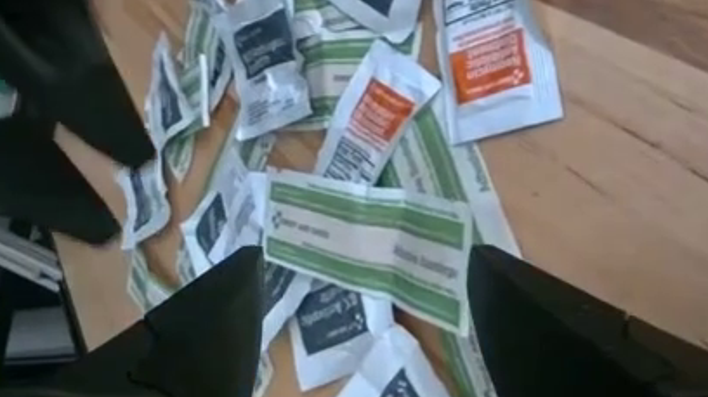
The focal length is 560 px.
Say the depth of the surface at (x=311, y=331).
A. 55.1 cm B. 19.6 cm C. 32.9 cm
B
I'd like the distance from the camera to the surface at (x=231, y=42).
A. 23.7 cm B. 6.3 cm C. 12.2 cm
A
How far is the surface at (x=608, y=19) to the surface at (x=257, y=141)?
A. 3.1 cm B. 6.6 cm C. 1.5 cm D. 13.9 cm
D
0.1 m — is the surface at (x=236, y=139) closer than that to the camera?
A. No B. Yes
A
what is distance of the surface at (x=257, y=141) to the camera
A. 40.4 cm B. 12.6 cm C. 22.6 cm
C
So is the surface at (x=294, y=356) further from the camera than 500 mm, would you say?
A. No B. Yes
A
